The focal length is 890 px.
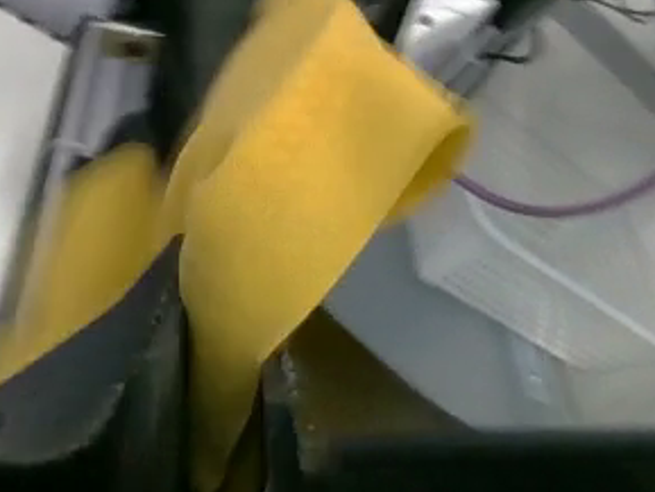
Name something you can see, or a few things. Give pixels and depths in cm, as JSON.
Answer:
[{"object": "bra", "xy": [304, 155], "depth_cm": 11.4}]

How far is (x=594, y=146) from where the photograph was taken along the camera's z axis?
1010 mm

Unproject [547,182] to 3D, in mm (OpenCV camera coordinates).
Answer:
(241, -72, 996)

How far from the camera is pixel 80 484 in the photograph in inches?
2.32

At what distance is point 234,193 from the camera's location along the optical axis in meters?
0.113

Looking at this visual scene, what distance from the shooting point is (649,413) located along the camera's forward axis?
112.0 centimetres

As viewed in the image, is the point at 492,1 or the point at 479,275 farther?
the point at 479,275

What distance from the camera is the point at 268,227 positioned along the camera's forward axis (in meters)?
0.111

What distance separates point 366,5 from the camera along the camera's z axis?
0.192 meters

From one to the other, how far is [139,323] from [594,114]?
939 millimetres

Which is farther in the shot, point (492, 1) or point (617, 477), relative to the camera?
point (492, 1)

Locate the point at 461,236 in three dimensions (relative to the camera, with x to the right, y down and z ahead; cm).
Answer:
(12.1, -1.0, 82.4)

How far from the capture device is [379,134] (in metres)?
0.114

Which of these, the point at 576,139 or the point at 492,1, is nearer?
the point at 492,1

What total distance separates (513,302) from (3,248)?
519 millimetres

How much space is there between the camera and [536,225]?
94.5cm

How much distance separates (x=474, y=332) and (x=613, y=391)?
0.237 meters

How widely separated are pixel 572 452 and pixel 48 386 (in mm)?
62
